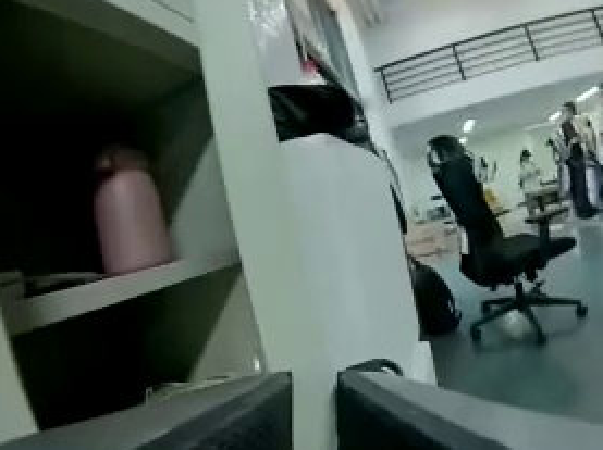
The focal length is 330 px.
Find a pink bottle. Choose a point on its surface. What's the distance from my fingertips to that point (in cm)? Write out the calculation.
Where the fingertips would meet: pixel (333, 363), depth ≈ 11.0 cm
Pink bottle: pixel (131, 211), depth ≈ 34.7 cm
Ahead = object depth − fingertip depth = 34.7 − 11.0 = 23.7 cm
Right of the fingertips ≈ -21.3 cm
Down from the fingertips ≈ -5.5 cm
Straight-line distance = √(ahead² + right² + down²) = √(23.7² + (-21.3)² + (-5.5)²) = 32.3 cm
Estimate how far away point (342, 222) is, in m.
0.459
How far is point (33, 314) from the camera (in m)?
0.180
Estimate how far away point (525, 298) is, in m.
1.693
